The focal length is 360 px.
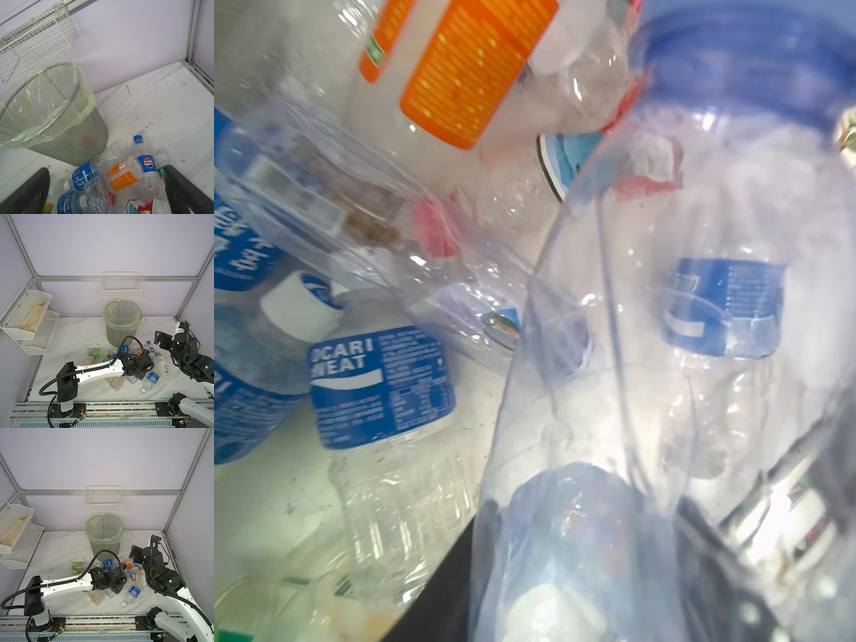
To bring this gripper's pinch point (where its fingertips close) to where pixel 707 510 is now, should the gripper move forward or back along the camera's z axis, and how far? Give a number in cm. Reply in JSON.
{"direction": "forward", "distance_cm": 6.2}

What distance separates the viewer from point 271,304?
0.650ft

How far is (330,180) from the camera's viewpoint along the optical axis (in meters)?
0.151

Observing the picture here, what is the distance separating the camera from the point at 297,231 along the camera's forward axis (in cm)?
15.6

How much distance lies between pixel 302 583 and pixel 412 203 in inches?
8.86

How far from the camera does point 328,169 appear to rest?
0.497ft

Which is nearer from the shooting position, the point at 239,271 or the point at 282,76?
the point at 239,271

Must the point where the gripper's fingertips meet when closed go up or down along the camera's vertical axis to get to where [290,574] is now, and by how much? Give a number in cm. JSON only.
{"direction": "down", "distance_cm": 9.2}

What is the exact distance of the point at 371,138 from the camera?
177 mm

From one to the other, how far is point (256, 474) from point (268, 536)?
0.035m

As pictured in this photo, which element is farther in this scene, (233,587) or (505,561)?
(233,587)

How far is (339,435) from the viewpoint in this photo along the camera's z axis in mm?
181

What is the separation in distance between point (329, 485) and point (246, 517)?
4.8cm

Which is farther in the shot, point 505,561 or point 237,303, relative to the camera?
point 237,303

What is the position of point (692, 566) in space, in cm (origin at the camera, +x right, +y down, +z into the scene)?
(3.5, 5.0, 7.6)

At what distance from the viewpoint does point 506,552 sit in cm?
7.1

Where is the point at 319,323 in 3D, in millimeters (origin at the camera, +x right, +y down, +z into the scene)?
(-105, 1, 201)

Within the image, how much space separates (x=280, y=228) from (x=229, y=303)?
0.253 ft

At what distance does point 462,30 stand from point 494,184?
8.9cm

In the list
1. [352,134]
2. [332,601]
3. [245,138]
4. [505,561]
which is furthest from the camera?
[332,601]

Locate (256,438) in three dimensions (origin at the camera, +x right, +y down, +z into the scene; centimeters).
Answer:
(-13.9, 5.6, 21.1)

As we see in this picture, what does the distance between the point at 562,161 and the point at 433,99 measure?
0.062m

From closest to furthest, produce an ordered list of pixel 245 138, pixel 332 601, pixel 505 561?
pixel 505 561 < pixel 245 138 < pixel 332 601

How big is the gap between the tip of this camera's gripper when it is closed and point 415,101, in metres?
0.169

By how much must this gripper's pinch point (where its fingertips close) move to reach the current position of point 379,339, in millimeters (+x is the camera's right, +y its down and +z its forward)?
(-85, -42, 90)

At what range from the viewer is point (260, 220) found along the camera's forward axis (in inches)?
6.18

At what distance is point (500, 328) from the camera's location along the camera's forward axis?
192mm
